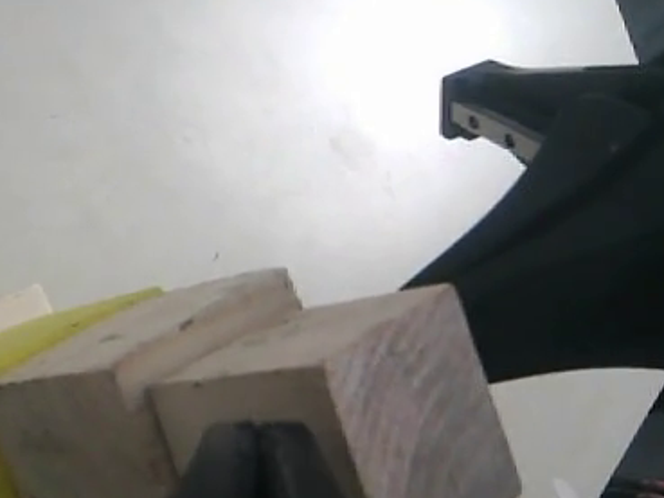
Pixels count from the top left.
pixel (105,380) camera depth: 5.6 in
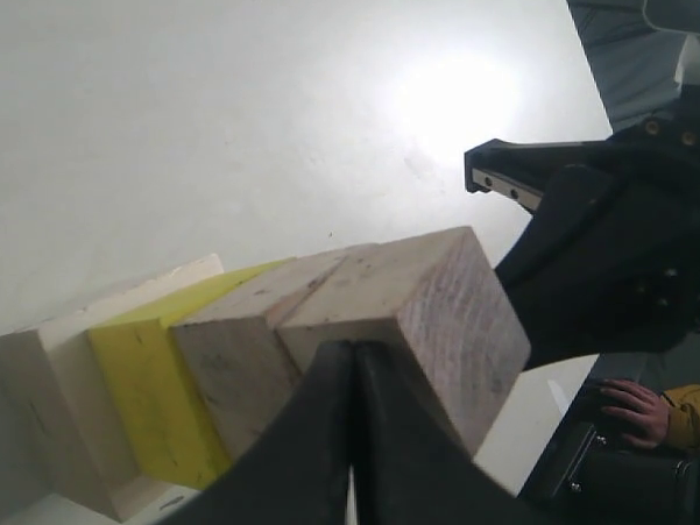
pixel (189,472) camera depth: 7.7 in
